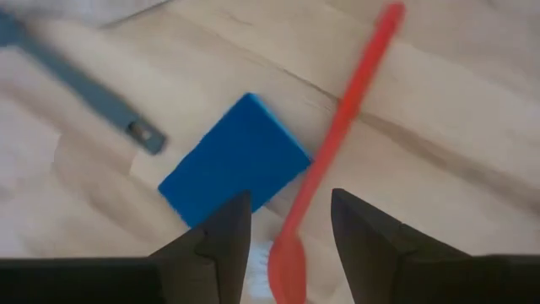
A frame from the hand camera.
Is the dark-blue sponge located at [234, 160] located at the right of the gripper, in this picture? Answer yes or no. No
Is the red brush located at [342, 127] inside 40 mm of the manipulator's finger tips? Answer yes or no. No
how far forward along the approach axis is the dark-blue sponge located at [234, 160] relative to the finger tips Around 8.4 cm to go.
